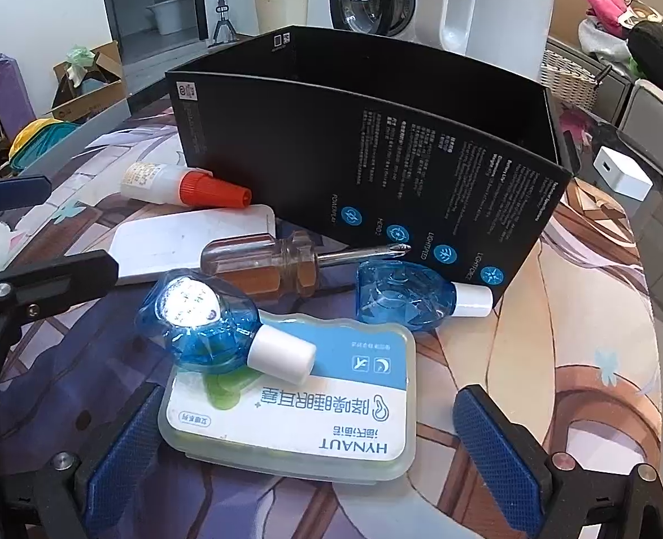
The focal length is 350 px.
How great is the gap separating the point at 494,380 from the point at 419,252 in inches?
2.43

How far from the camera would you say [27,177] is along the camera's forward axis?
136 millimetres

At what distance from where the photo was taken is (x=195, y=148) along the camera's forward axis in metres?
0.162

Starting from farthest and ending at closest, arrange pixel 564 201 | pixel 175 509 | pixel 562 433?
pixel 564 201 > pixel 562 433 > pixel 175 509

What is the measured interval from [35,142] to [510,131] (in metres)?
0.800

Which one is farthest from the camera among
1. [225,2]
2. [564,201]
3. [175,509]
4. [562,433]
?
[225,2]

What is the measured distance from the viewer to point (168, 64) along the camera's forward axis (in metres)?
1.758

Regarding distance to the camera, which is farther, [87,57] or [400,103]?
[87,57]

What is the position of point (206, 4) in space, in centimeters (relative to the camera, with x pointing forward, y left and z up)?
(173.6, 80.9, 182.8)

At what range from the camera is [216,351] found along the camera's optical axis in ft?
0.301

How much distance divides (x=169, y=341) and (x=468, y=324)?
114mm

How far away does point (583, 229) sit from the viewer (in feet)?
0.610

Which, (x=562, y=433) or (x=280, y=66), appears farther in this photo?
(x=280, y=66)

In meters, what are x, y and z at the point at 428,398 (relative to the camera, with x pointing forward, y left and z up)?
(0.115, -0.035, -0.046)

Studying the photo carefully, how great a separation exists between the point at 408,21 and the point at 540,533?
135.3cm

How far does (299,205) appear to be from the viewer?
0.523 ft

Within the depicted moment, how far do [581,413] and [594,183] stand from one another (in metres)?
0.225

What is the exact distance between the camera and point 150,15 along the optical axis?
2764 millimetres

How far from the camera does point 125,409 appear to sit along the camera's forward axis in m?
0.080

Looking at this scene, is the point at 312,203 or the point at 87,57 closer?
the point at 312,203

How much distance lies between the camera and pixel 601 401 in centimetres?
11.2

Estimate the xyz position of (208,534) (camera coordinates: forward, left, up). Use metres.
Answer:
(0.080, 0.038, -0.083)

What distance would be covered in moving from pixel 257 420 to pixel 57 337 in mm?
109
